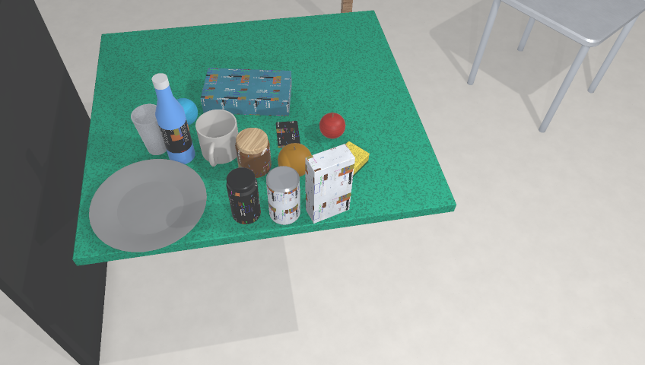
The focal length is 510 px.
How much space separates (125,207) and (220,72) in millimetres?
424

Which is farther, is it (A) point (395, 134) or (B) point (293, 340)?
(B) point (293, 340)

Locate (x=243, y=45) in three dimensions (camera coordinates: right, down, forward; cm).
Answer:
(-22.6, -39.0, 144.4)

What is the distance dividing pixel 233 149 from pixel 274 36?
47.3 centimetres

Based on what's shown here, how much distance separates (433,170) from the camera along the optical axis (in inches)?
46.33

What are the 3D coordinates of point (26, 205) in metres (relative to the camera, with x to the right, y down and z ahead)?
(-0.671, 0.053, 1.154)

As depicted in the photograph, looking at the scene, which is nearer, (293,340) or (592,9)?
(293,340)

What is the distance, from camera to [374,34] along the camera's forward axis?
149.0cm

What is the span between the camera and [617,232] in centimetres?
181.7

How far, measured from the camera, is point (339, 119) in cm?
119.6

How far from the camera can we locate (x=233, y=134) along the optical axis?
3.714ft

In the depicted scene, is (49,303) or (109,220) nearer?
(109,220)

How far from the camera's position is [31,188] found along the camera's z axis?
1192 mm

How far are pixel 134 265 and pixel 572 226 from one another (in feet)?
5.03

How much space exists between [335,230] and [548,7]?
3.703 ft

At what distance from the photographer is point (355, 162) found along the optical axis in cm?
114.6

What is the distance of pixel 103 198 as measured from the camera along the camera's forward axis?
108.8cm
